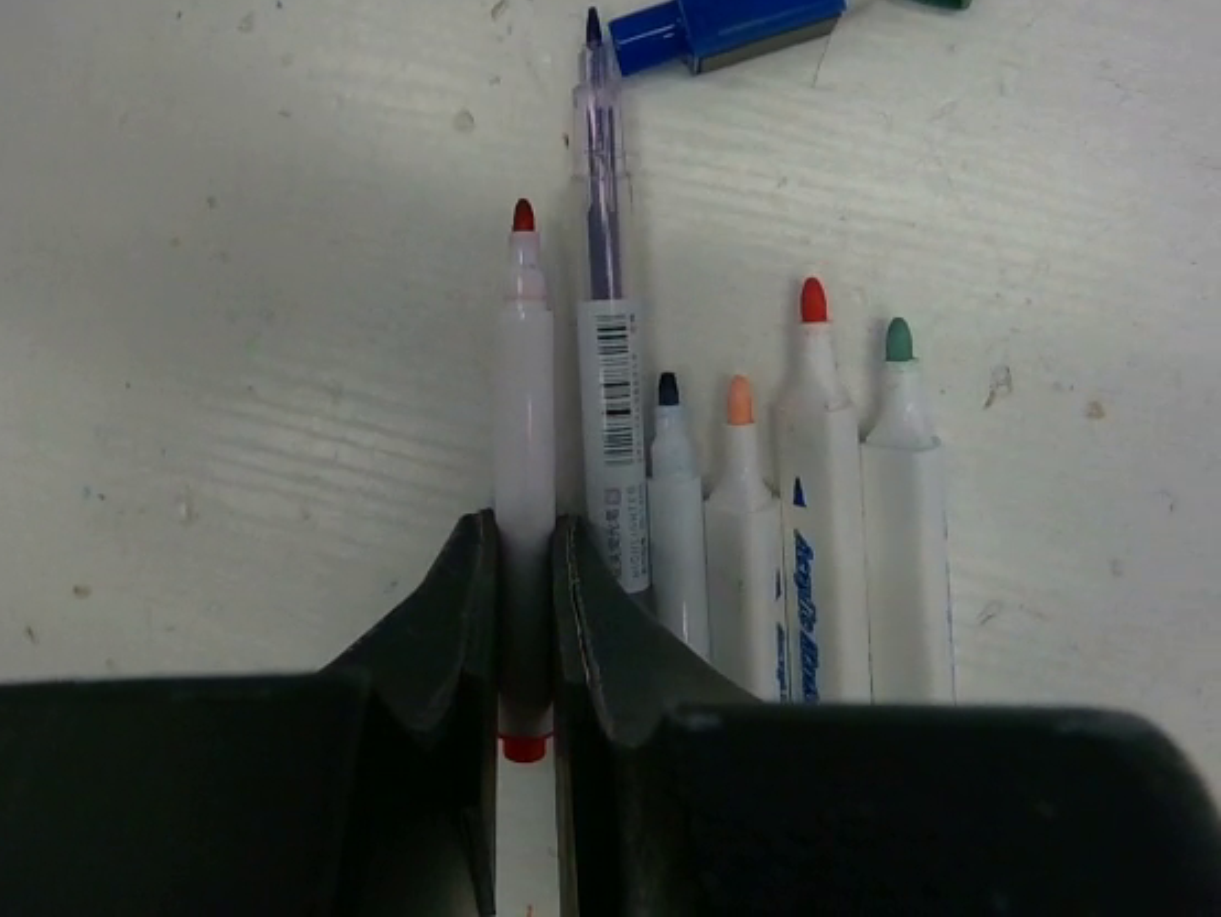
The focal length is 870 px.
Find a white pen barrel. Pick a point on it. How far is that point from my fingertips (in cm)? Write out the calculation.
Where the fingertips would meet: at (525, 506), depth: about 14.9 cm
White pen barrel: at (904, 481), depth: about 14.0 cm
Forward = object depth - fingertip depth = 14.0 - 14.9 = -0.9 cm
Right of the fingertips: about 6.1 cm
Down from the fingertips: about -0.5 cm
Distance = sqrt(forward^2 + right^2 + down^2) = sqrt((-0.9)^2 + 6.1^2 + (-0.5)^2) = 6.2 cm
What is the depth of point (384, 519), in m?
0.157
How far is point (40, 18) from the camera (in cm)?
15.3
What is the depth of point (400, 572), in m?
0.158
